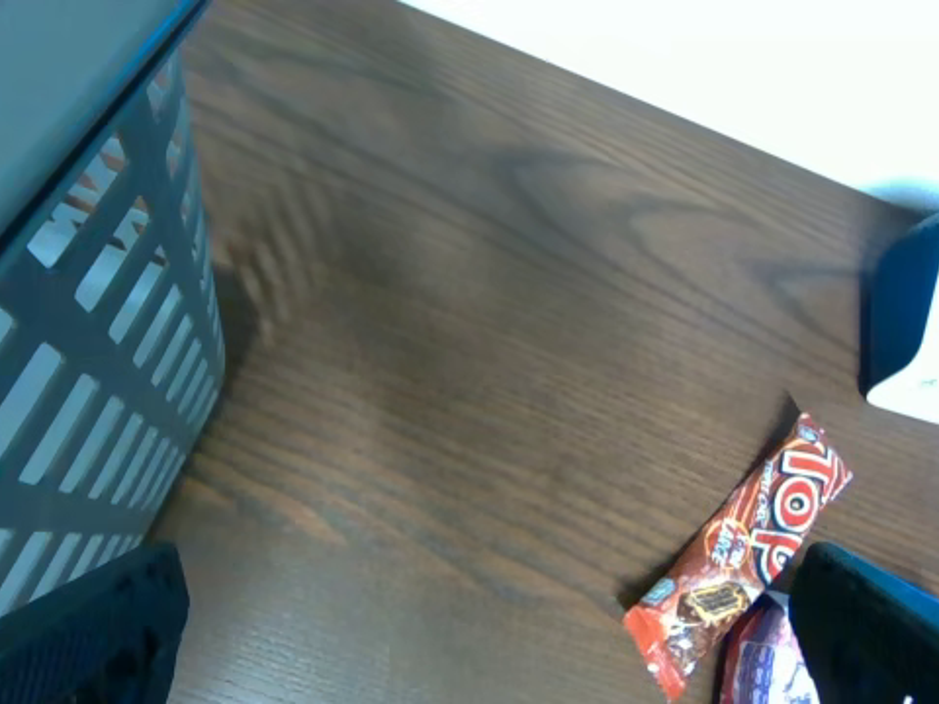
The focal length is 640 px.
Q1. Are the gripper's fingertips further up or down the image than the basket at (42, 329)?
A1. down

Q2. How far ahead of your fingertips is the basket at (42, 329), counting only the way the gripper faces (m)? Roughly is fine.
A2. roughly 0.05 m

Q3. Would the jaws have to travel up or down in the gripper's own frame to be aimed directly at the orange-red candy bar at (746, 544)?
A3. down

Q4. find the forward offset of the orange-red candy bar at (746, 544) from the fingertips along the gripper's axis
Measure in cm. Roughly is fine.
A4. roughly 19 cm

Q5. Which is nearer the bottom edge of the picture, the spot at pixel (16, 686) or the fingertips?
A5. the spot at pixel (16, 686)

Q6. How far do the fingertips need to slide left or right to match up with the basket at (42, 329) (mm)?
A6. left: 96 mm

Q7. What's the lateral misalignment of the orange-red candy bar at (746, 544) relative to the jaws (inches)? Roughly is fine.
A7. right: 6 in

